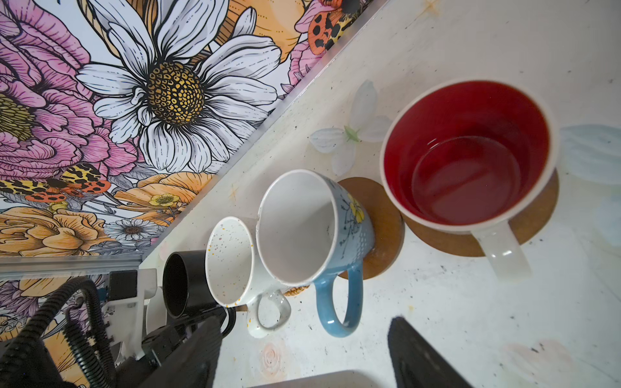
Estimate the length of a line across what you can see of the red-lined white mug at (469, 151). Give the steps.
Real size ~ 8.2 cm
Endpoints: (451, 232), (486, 80)
Size in the image = sqrt((486 - 451)**2 + (232 - 80)**2) = 156 px
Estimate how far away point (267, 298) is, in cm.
24.0
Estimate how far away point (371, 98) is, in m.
0.267
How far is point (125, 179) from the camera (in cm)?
43.9
